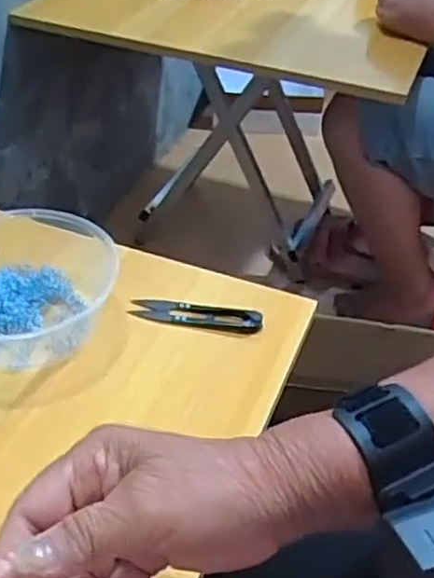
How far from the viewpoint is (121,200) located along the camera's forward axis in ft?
5.087

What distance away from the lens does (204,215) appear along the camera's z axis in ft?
5.485

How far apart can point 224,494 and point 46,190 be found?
1.042 m

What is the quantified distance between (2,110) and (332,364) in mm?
644

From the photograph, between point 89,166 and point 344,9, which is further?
point 89,166

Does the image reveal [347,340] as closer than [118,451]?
No

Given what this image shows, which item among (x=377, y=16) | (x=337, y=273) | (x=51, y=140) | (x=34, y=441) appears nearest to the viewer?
(x=34, y=441)

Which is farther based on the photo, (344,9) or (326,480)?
(344,9)

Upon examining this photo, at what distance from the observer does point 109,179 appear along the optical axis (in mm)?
1484

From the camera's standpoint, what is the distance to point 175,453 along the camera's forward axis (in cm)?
28.2

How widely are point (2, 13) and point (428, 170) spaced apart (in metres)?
0.653

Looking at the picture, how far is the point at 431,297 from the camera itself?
1195mm

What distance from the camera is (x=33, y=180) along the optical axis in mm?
1195

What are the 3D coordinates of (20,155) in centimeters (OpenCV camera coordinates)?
(-33.3, -22.5, 113.6)

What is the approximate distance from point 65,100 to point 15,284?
0.726 metres

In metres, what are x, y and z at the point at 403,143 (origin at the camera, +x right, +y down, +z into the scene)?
(0.267, -0.209, 0.988)

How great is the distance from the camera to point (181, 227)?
1687mm

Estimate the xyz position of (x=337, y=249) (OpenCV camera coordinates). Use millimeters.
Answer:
(244, -80, 1386)

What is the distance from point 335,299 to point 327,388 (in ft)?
1.054

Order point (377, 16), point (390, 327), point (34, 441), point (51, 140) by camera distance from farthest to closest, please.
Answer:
1. point (51, 140)
2. point (377, 16)
3. point (390, 327)
4. point (34, 441)

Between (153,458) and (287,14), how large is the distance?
3.063ft

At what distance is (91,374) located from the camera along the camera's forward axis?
48.5 centimetres

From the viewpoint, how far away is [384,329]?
92.5 centimetres
